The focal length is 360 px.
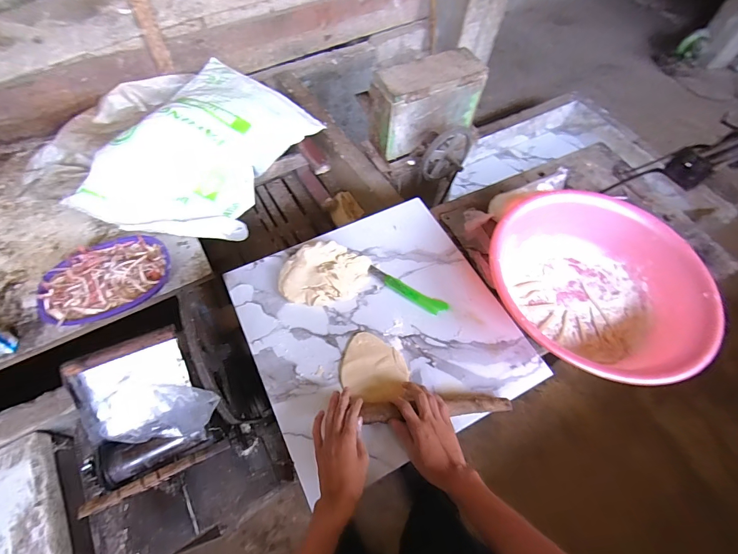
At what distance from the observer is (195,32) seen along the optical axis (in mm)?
1345

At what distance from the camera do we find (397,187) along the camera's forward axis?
1279 millimetres

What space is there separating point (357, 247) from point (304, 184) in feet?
2.191

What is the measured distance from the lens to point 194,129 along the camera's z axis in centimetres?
103.5

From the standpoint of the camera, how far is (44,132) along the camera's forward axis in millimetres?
1308

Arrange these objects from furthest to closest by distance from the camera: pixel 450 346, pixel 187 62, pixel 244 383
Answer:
pixel 187 62 > pixel 244 383 > pixel 450 346

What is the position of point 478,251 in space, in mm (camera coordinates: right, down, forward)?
(255, -59, 845)

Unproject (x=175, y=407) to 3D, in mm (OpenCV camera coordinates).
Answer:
(-310, 210, 582)

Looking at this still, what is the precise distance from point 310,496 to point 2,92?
1550 mm

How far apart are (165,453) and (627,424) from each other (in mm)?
1732

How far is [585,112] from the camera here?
231.4 centimetres

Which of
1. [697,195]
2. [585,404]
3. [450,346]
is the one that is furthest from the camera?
[697,195]

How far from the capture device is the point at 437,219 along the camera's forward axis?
89.5 cm

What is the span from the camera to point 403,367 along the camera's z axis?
0.694m

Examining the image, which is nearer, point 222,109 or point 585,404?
point 222,109

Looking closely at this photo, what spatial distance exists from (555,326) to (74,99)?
165.2 cm

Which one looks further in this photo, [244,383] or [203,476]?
[244,383]

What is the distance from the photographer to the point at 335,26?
1.631 metres

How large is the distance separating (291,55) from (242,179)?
84.7cm

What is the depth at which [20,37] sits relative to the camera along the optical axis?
1.086 meters

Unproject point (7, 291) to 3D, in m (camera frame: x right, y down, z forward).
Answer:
(-0.954, 0.039, 0.960)

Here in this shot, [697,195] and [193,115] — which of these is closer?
[193,115]

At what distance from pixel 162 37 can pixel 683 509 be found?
262.7 cm
